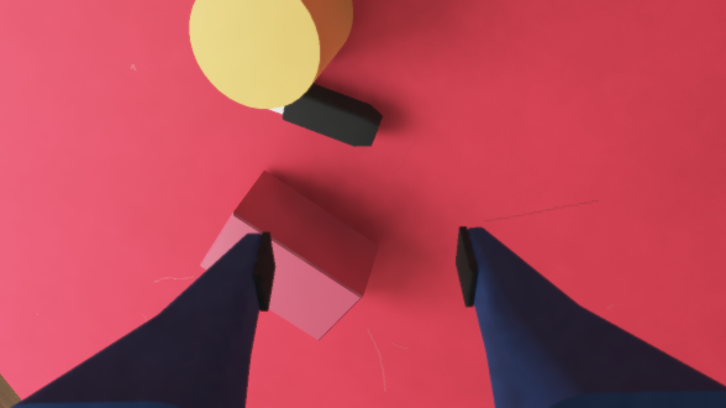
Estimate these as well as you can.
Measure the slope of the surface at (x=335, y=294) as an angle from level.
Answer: About 0 deg
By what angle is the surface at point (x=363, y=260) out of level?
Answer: About 90 deg
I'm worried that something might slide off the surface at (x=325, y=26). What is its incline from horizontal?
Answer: About 90 deg
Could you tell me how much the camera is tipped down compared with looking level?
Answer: About 54 deg
